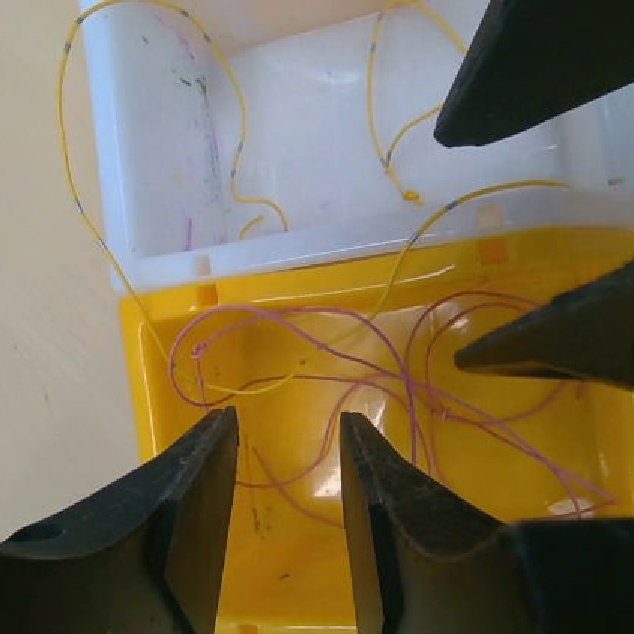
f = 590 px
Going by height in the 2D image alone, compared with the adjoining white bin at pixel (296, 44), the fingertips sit lower.
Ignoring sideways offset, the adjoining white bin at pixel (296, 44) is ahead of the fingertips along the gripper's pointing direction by 18.0 centimeters.
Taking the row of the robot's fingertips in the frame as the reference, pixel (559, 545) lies below it.
